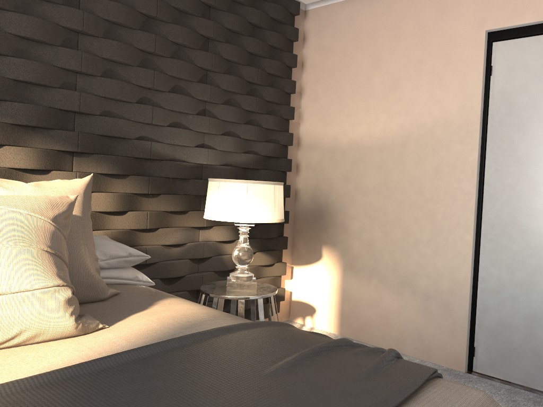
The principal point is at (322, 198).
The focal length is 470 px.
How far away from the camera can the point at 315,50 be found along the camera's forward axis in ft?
12.0

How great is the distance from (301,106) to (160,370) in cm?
290

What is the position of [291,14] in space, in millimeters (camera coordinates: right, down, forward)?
(-236, -1396, 3532)

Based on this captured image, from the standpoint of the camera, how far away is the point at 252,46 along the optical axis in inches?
126

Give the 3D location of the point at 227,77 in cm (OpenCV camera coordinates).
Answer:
(-62, -80, 305)

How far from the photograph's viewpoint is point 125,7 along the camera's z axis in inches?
97.0

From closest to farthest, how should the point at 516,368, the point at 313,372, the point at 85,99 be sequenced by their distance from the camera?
the point at 313,372, the point at 85,99, the point at 516,368

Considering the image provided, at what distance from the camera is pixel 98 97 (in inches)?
94.5

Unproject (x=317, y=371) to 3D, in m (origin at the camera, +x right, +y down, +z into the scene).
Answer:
(-0.01, 0.43, 1.16)

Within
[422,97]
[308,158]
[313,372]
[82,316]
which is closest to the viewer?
[313,372]

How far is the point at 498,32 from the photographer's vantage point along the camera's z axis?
2.82 m

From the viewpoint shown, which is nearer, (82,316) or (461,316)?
(82,316)

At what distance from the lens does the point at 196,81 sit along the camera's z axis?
2.87m

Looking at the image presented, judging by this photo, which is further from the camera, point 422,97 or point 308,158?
point 308,158

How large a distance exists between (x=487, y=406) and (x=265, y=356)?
0.58 metres

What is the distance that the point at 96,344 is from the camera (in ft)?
4.19

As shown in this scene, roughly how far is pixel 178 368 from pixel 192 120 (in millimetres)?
2028

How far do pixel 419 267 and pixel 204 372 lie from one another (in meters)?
2.18

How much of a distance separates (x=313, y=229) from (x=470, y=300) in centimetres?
131

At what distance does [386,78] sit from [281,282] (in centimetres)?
174

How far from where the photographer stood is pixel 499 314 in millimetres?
2795

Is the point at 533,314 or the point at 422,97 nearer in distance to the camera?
the point at 533,314

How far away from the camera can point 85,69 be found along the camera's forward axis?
91.5 inches
